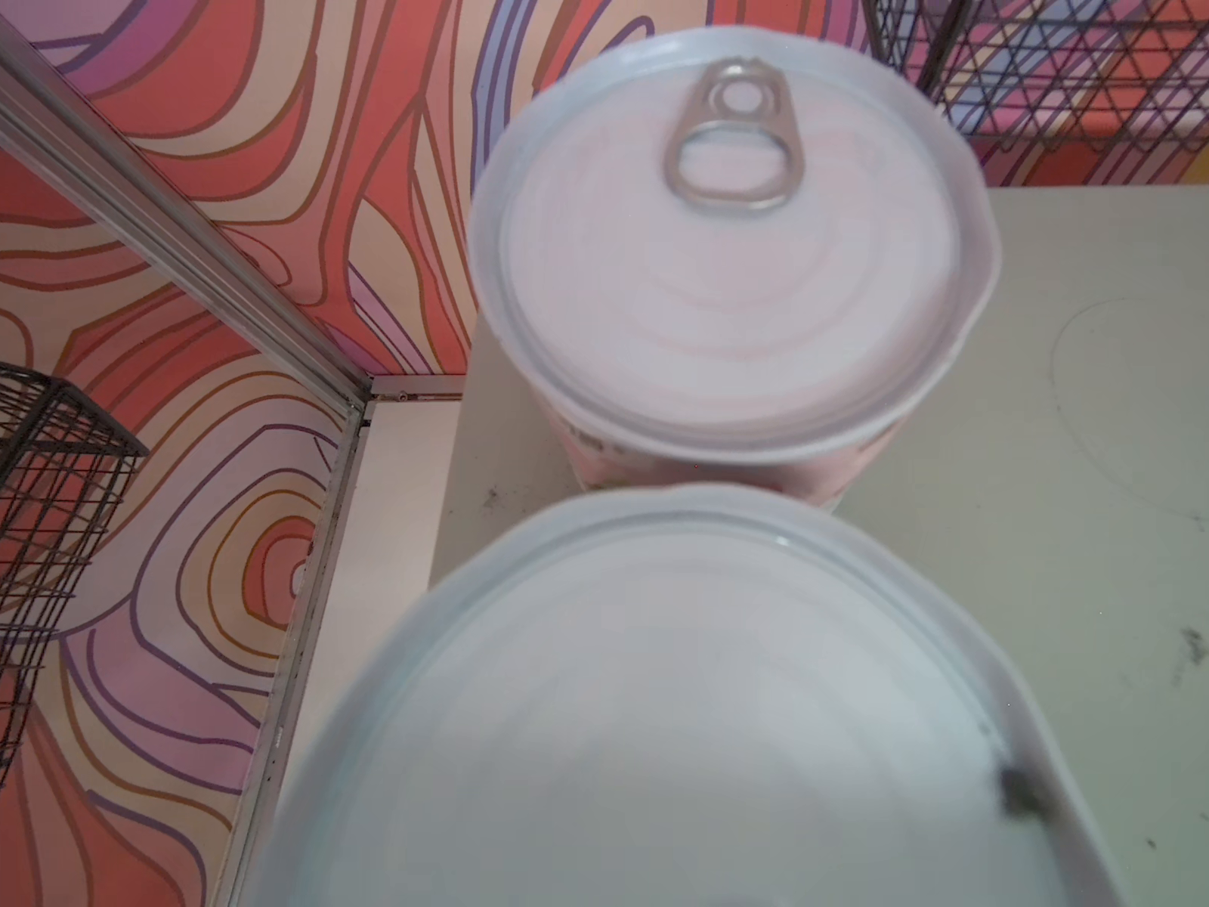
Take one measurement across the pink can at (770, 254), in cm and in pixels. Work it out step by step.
Real size ≈ 7.6 cm
Opposite edges: (473, 203), (990, 292)
Size in pixels = √((990 − 473)² + (292 − 203)²) = 525 px
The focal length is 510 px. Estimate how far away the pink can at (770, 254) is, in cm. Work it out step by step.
Distance = focal length × real size ÷ size in pixels = 510 × 7.6 ÷ 525 = 7.4 cm
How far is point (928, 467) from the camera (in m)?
0.125
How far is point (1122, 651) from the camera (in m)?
0.109
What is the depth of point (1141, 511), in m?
0.120
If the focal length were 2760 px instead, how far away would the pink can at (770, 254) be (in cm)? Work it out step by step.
Distance = focal length × real size ÷ size in pixels = 2760 × 7.6 ÷ 525 = 40.0 cm
